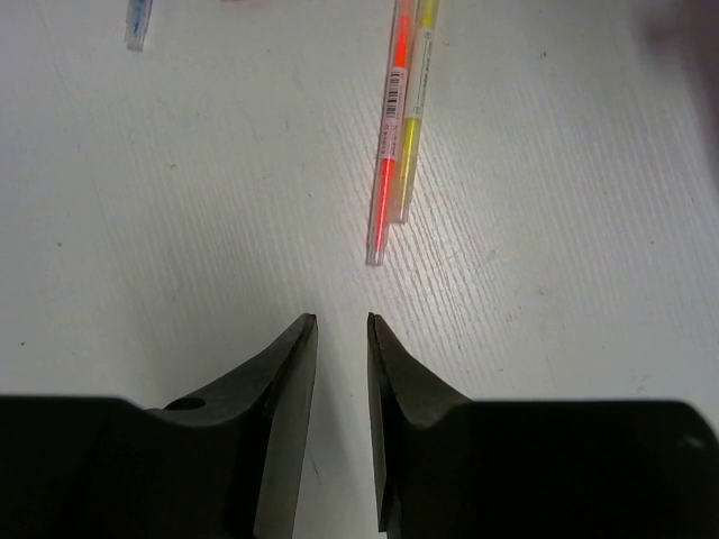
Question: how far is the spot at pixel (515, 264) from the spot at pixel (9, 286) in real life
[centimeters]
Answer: 25.9 centimeters

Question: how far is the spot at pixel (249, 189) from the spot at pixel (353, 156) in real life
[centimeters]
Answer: 5.6 centimeters

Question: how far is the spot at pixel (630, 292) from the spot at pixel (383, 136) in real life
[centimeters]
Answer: 15.6 centimeters

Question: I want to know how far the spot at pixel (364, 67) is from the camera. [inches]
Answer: 9.1 inches

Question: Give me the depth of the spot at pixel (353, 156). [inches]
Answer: 9.0 inches

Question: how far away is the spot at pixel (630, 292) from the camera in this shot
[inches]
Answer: 9.2 inches

